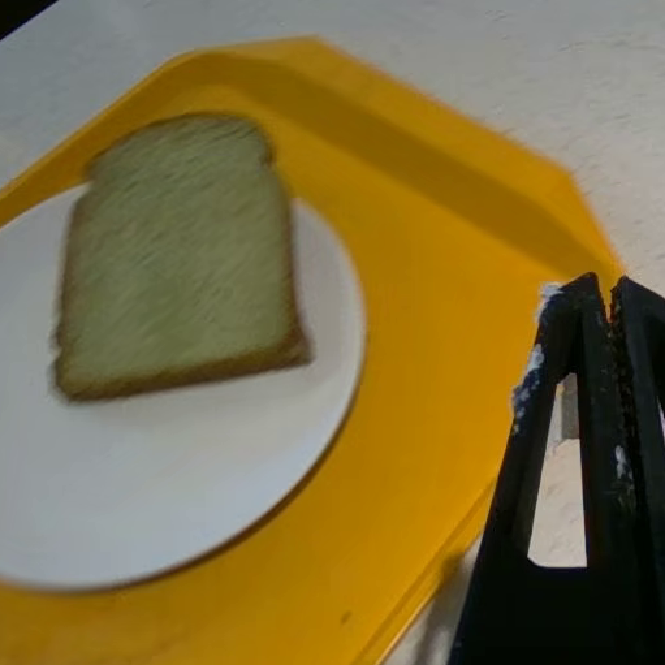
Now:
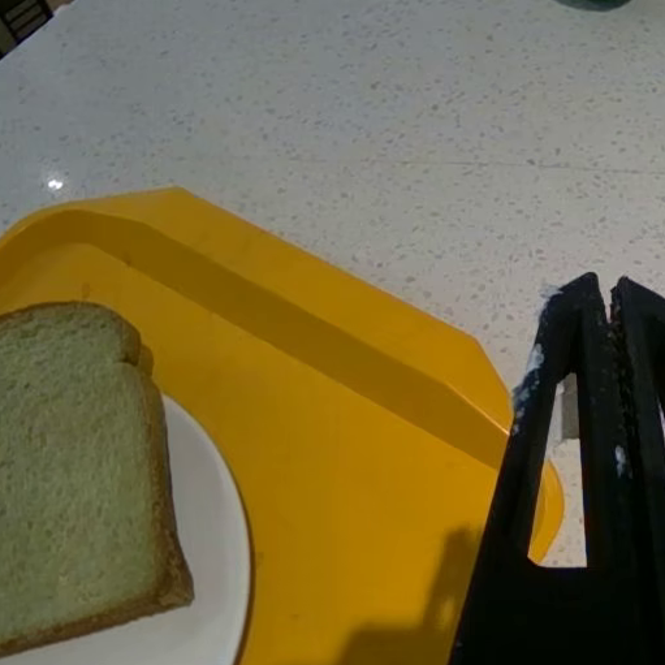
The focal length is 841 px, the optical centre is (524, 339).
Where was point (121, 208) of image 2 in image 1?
[261, 51]
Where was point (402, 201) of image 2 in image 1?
[504, 68]
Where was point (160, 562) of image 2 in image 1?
[288, 322]
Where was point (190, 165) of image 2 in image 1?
[317, 29]
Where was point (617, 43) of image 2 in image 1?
out of view
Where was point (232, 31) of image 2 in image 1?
out of view
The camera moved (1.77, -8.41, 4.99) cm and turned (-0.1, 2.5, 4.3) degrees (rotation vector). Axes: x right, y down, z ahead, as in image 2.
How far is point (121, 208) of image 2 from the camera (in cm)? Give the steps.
Same point in image 1: (261, 51)
Lens distortion: small
Corrected for the turn = (261, 51) rotated by (0.1, -2.5, -4.3) degrees = (199, 67)
Parallax in y = 67 − 208 = -141 px
Pixels from centre = 67 − 339 = -272 px
Depth = (focal length × move down − pixels from centre × move ahead) / parallax = (841 × (-8.41) − (-272) × 4.99) / (-141) = (-7072.81 − (-1357.28)) / (-141) = -5715.53 / (-141) = 40.5 cm
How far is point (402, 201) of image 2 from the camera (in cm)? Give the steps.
Same point in image 1: (504, 68)
Lens distortion: small
Corrected for the turn = (504, 68) rotated by (0.1, -2.5, -4.3) degrees = (447, 69)
Parallax in y = 69 − 201 = -132 px
Pixels from centre = 69 − 339 = -270 px
Depth = (focal length × move down − pixels from centre × move ahead) / parallax = (841 × (-8.41) − (-270) × 4.99) / (-132) = (-7072.81 − (-1347.3)) / (-132) = -5725.51 / (-132) = 43.4 cm
